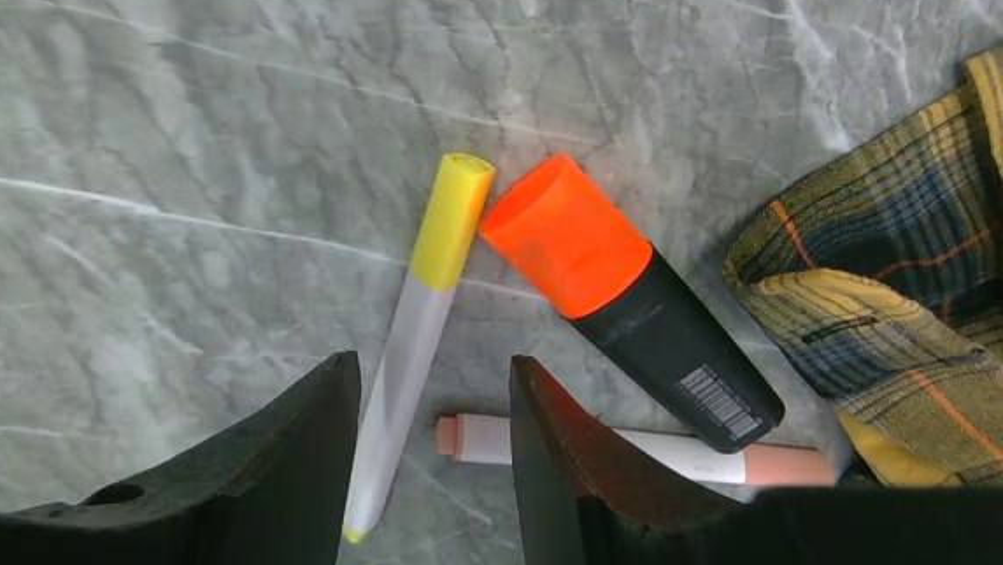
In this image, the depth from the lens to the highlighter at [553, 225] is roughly 0.15 meters.
